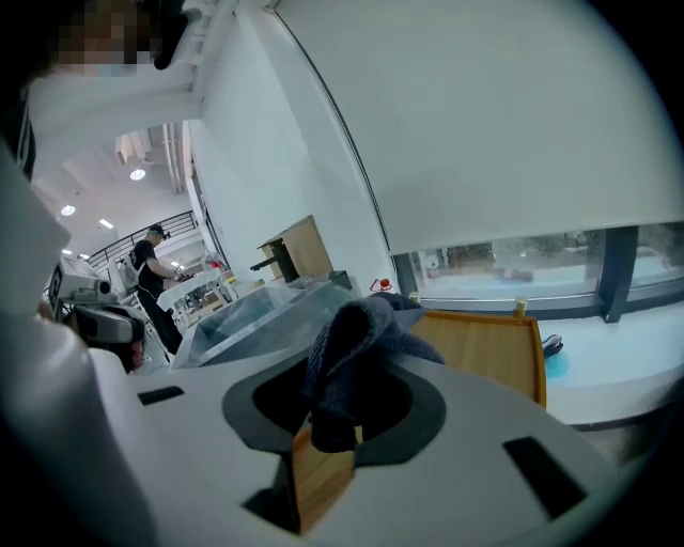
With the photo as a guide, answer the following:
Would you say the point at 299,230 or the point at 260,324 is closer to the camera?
the point at 260,324

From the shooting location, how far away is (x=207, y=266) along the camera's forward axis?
4466 mm

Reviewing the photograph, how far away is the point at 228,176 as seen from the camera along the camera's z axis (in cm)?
99.9

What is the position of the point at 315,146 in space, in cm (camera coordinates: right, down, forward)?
(-7.1, -38.9, 45.0)

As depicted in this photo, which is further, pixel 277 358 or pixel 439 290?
pixel 439 290

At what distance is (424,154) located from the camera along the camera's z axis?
1.333 ft

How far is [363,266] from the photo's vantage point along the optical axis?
55.4 cm

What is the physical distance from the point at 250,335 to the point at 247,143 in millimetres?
924

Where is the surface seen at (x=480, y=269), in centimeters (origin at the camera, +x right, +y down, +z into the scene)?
(80.8, 1.6, 73.9)

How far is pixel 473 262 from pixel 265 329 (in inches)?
40.66

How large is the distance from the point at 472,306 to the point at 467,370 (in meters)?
0.569

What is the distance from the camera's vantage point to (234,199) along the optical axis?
1.049 metres

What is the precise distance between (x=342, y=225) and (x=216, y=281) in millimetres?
1491

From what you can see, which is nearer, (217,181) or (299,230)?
(299,230)

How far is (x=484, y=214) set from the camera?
0.362 meters

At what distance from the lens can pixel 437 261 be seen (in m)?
0.911

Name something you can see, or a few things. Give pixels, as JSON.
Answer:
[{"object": "cloth", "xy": [358, 347]}]

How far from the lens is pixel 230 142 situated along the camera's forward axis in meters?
0.794
